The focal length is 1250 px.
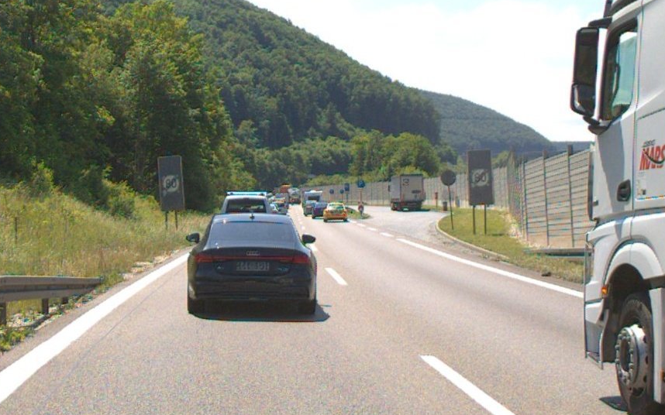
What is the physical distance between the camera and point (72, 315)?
17.3 meters

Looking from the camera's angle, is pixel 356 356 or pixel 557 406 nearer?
pixel 557 406

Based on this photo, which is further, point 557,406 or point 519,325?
point 519,325

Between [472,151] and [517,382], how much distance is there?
4352cm

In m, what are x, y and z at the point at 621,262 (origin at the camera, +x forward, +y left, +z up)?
(9.96, -2.24, -0.40)

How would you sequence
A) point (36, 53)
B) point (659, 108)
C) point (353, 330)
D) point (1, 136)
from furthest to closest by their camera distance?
point (36, 53) → point (1, 136) → point (353, 330) → point (659, 108)

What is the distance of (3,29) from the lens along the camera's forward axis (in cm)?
5829

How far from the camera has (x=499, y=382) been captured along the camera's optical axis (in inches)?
449

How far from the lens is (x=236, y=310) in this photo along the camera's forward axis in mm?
18541

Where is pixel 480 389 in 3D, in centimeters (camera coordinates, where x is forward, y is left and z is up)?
(1089, -126, -149)

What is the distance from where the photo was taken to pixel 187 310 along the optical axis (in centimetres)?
1846

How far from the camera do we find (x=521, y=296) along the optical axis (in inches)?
863

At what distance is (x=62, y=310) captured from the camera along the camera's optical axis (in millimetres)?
17921

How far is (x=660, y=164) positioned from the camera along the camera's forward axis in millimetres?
9201

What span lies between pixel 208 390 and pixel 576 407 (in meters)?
2.97

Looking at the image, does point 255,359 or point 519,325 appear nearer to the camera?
point 255,359

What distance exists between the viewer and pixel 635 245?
964 cm

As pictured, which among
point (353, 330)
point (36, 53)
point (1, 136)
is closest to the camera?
point (353, 330)

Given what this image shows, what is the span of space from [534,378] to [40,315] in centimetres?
860

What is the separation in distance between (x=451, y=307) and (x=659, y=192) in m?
10.6

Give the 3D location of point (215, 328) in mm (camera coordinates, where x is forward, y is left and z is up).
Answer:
(15951, 1489, -1479)

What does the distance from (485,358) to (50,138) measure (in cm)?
4589

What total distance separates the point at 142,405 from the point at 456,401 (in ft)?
8.30
